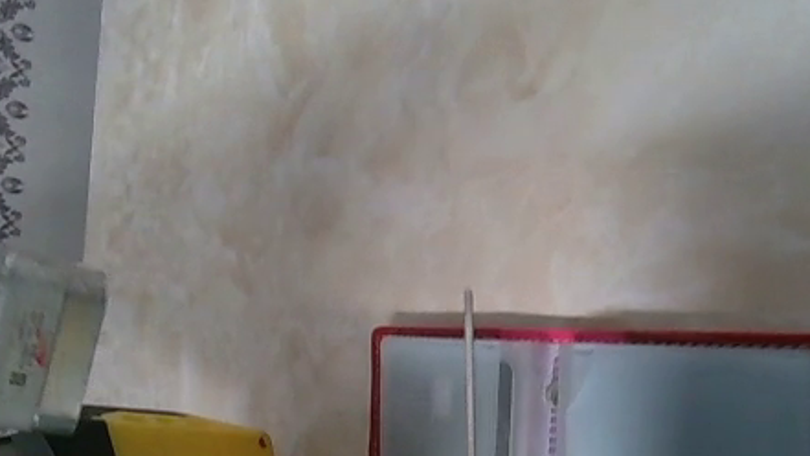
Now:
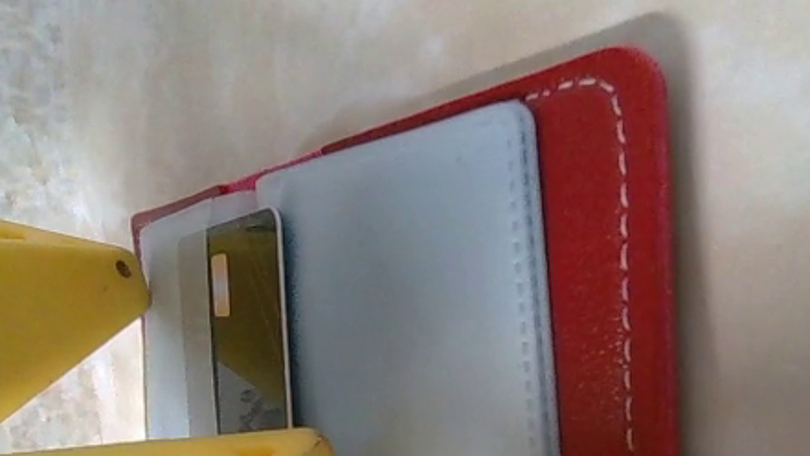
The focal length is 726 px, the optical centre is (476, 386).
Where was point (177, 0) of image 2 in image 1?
[453, 199]
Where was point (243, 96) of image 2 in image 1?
[513, 277]
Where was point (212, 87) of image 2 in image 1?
[480, 264]
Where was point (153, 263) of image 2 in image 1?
[397, 377]
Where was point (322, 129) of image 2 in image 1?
[591, 314]
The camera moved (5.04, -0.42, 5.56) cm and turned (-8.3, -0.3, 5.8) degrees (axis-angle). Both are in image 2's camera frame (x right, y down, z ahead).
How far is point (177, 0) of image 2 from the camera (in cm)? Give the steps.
Match in image 1: (453, 199)
Lens distortion: small
With the camera's turn undone = (453, 199) rotated by (8.3, 0.3, -5.8) degrees = (431, 85)
Disparity in x = 431 - 177 = 254 px
Pixels from centre = 431 - 476 = -45 px
Depth = (focal length × move right - pixels from centre × move ahead) / disparity = (726 × 5.04 - (-45) × 5.56) / 254 = (3659.04 - (-250.2)) / 254 = 3909.24 / 254 = 15.4 cm
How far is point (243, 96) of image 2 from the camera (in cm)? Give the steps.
Match in image 1: (513, 277)
Lens distortion: small
With the camera's turn undone = (513, 277) rotated by (8.3, 0.3, -5.8) degrees = (501, 163)
Disparity in x = 501 - 243 = 258 px
Pixels from centre = 501 - 476 = 25 px
Depth = (focal length × move right - pixels from centre × move ahead) / disparity = (726 × 5.04 - 25 × 5.56) / 258 = (3659.04 - 139) / 258 = 3520.04 / 258 = 13.6 cm
